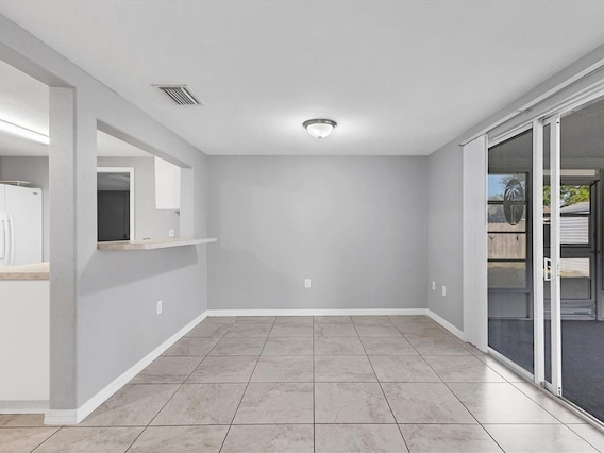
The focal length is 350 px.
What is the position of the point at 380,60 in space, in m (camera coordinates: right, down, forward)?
(0.50, -1.06, 2.23)

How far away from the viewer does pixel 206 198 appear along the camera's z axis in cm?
508

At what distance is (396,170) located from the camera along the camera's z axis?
5081 mm

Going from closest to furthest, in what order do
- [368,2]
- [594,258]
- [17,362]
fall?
[368,2], [17,362], [594,258]

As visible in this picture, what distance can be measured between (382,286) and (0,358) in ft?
13.7

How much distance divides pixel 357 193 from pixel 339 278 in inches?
49.6

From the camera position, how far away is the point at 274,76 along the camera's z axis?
248 centimetres

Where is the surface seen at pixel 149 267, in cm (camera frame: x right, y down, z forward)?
(-145, 39, 340)

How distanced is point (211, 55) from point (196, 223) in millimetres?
2769

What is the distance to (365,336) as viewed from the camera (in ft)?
13.5

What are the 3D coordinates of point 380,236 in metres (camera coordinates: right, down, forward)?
(1.14, 0.15, 5.09)

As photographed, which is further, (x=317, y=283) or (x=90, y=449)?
(x=317, y=283)

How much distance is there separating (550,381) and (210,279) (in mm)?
4091

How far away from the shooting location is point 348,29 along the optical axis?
6.20 feet

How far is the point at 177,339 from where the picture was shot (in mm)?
4044

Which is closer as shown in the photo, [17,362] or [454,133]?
[17,362]

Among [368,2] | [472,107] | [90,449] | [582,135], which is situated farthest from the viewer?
[582,135]

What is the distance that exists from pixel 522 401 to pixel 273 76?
9.60 feet

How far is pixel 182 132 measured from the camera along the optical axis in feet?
12.9

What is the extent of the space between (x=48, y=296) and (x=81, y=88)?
1.42 metres

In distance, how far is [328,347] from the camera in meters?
3.75

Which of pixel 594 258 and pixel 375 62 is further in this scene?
pixel 594 258

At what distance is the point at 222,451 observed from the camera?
6.65 ft
